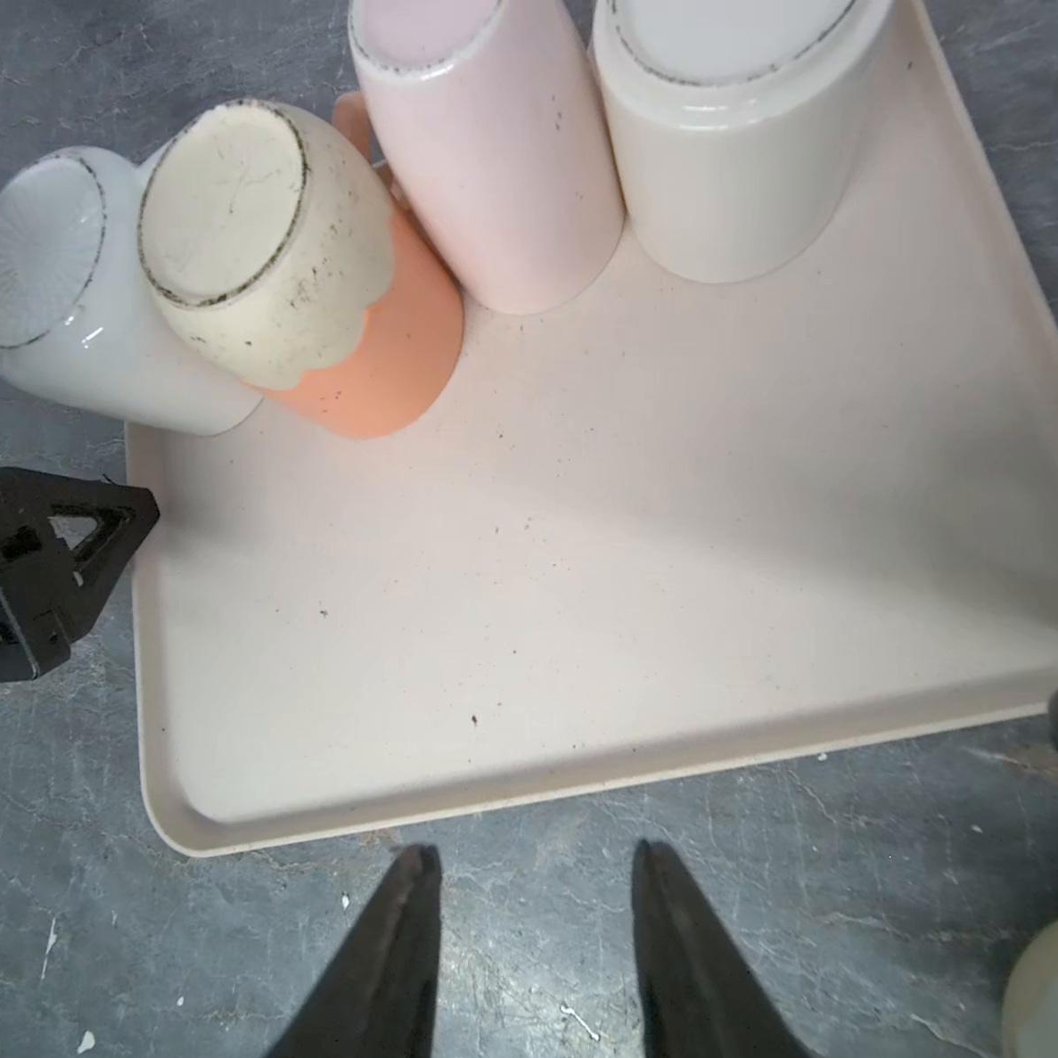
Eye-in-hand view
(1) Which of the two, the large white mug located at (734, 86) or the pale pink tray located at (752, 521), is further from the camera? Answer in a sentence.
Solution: From the camera's viewpoint, the farther of the large white mug located at (734, 86) and the pale pink tray located at (752, 521) is the pale pink tray.
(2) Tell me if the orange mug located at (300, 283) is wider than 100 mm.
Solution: no
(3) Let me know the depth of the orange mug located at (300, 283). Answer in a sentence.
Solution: Measured from the camera, the orange mug located at (300, 283) is 185 mm away.
